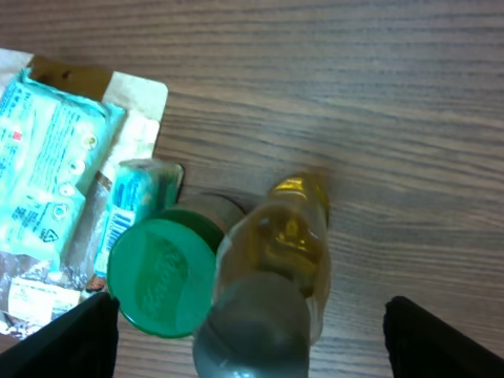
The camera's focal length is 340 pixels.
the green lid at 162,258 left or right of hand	left
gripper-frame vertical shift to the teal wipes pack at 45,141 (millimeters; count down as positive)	-5
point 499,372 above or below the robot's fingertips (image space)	below
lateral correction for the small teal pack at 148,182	left
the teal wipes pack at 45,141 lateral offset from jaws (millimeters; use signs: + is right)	-144
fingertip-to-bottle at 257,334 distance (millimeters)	13
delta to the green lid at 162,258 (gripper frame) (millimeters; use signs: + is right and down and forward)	[-50, 35, 72]
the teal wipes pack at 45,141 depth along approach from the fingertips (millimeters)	147
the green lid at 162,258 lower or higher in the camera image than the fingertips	higher
